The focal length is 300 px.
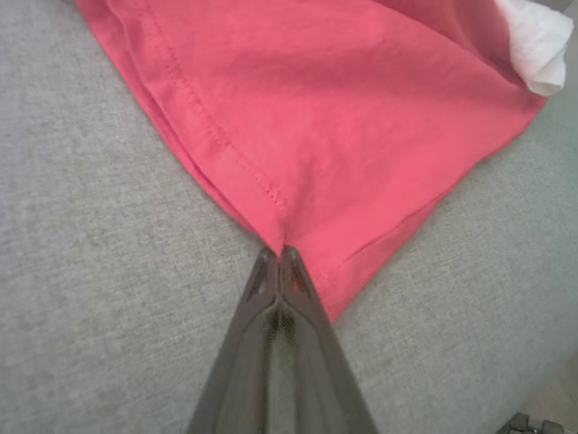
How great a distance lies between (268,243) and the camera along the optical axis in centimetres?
10.2

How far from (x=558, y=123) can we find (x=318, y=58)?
9.36 inches

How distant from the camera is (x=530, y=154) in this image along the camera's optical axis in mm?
206

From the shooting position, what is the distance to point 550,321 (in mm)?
159

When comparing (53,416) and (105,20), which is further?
(105,20)

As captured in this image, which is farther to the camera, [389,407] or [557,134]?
[557,134]

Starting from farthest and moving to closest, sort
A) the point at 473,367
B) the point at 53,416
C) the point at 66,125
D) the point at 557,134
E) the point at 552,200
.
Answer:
the point at 557,134
the point at 552,200
the point at 473,367
the point at 66,125
the point at 53,416

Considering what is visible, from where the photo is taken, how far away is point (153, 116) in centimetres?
11.0

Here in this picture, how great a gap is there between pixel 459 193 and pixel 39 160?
0.611 feet

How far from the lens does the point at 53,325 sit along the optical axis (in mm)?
77

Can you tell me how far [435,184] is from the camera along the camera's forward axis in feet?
0.473

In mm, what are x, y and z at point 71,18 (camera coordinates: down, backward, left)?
(-86, -122, 94)

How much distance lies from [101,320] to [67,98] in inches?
3.21

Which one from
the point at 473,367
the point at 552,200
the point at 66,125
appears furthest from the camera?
the point at 552,200

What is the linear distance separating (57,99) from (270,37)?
3.58 inches

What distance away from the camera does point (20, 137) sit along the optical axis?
93mm

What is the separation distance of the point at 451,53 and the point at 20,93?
0.673 feet

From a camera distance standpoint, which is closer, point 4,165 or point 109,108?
point 4,165

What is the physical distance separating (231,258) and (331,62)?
0.106 m

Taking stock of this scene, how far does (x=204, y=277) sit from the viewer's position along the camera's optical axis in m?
0.096

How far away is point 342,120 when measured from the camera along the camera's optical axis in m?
0.143

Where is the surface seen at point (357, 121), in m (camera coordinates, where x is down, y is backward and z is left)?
(-0.047, -0.147, -0.033)

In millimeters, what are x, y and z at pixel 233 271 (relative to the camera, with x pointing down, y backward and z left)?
(19, -101, 19)
